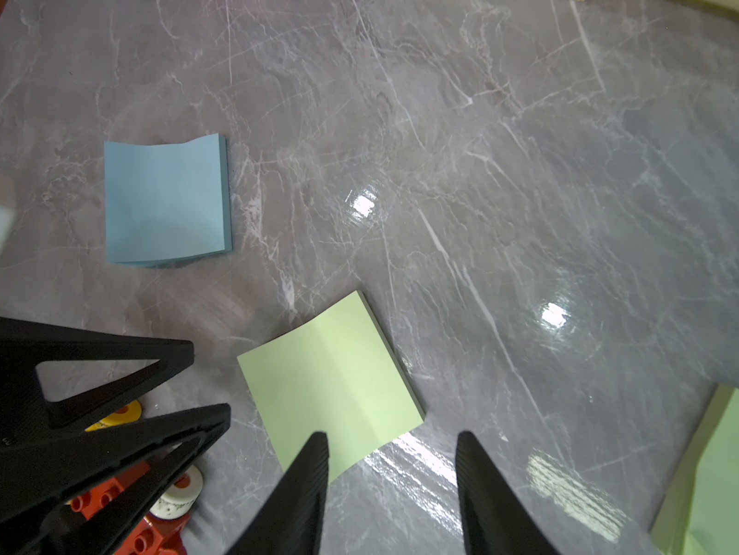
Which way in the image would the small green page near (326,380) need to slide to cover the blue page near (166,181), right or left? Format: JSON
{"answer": "left"}
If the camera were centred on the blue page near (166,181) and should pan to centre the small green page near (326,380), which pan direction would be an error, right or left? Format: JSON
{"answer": "left"}
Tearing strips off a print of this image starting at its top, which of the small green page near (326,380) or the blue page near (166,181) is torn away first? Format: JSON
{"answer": "the blue page"}
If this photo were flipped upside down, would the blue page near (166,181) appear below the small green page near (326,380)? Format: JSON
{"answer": "yes"}
